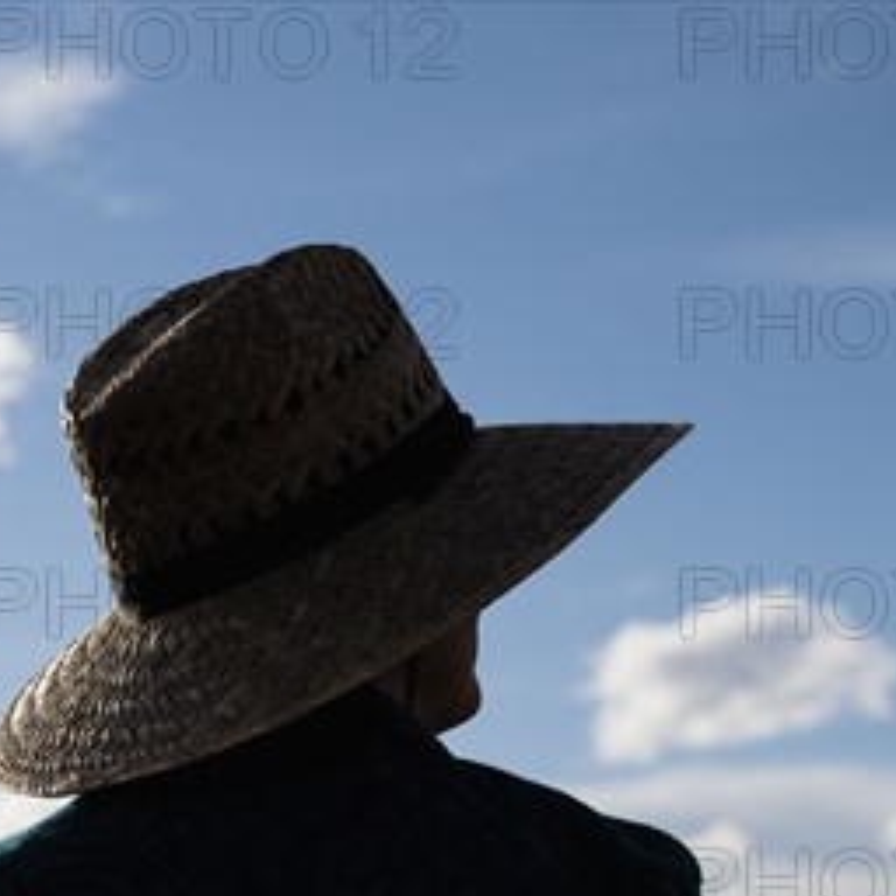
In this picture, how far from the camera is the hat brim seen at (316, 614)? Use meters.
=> 1.733 m
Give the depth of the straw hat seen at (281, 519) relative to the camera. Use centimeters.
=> 179.1 cm
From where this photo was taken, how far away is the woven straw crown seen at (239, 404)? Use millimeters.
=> 1805 mm
